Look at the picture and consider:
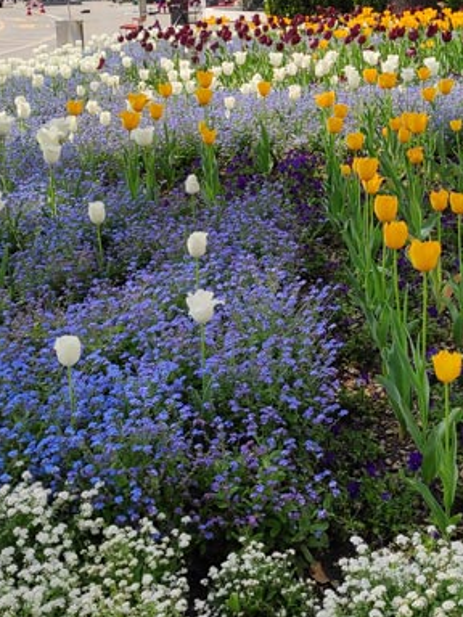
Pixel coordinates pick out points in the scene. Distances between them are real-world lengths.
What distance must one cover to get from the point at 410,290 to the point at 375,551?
1.85m

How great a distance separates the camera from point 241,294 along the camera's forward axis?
422 cm

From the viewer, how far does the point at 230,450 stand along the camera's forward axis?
3458mm

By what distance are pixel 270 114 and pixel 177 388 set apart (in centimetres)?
372

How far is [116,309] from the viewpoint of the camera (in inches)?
165

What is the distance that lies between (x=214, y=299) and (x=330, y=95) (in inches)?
72.9

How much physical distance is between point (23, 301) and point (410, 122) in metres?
1.72

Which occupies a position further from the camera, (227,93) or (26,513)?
(227,93)

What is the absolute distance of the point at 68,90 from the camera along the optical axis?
9.23 m

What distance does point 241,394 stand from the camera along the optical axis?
3.62 m

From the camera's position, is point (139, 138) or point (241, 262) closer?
point (241, 262)

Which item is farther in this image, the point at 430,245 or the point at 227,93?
the point at 227,93

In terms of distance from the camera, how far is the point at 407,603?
2.60m

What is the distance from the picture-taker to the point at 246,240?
16.1ft

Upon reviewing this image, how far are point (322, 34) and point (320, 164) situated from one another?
145 inches

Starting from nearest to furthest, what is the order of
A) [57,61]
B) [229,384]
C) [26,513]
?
[26,513] < [229,384] < [57,61]

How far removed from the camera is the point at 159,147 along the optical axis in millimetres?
6522

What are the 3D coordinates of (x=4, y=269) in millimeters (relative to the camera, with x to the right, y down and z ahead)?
(-999, -178, 5057)

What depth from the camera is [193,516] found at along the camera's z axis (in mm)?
3152

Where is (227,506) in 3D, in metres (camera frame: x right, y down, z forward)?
(-0.01, 0.55, 3.14)

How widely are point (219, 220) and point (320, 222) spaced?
52cm

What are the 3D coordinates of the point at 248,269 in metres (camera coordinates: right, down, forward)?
(0.07, -0.16, 4.48)

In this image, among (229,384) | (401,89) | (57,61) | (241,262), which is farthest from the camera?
(57,61)
